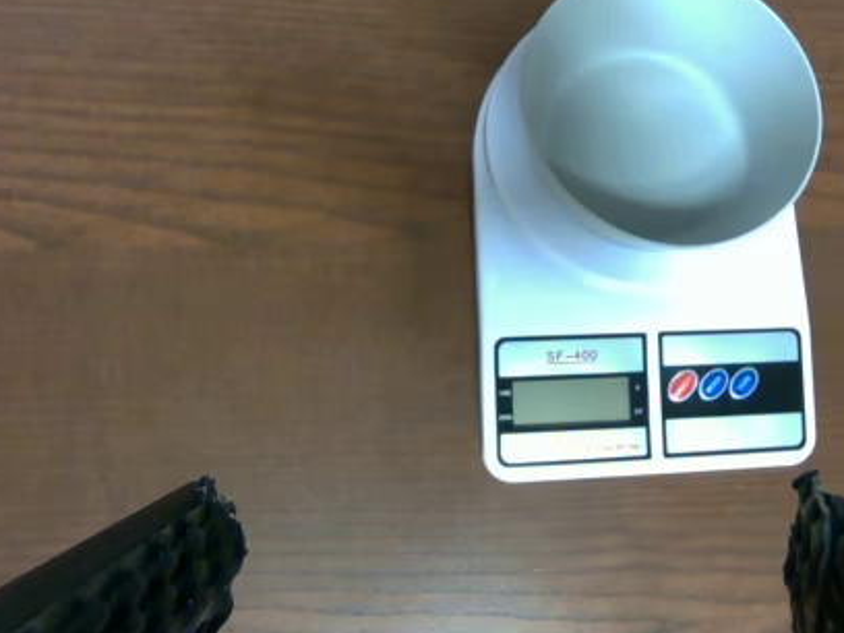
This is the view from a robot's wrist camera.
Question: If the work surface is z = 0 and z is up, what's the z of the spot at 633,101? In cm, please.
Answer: Relative to the work surface, the height of the spot at 633,101 is 4.1 cm.

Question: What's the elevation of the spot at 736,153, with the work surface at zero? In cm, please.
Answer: Relative to the work surface, the height of the spot at 736,153 is 4.4 cm.

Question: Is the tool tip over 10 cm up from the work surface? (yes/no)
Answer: Yes

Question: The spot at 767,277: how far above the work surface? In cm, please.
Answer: Measured up from the work surface, the spot at 767,277 is at 2.3 cm.

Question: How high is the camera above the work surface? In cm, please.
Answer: The camera is 30.9 cm above the work surface.

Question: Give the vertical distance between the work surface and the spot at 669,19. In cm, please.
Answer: Measured up from the work surface, the spot at 669,19 is at 6.6 cm.

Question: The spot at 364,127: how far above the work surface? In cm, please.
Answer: The spot at 364,127 is 0.0 cm above the work surface.

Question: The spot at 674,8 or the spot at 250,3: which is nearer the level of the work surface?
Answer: Of the spot at 674,8 and the spot at 250,3, the spot at 250,3 is lower.

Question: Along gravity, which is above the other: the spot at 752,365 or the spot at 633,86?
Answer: Of the spot at 752,365 and the spot at 633,86, the spot at 633,86 is higher.

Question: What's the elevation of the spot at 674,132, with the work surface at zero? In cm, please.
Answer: Relative to the work surface, the height of the spot at 674,132 is 3.9 cm.

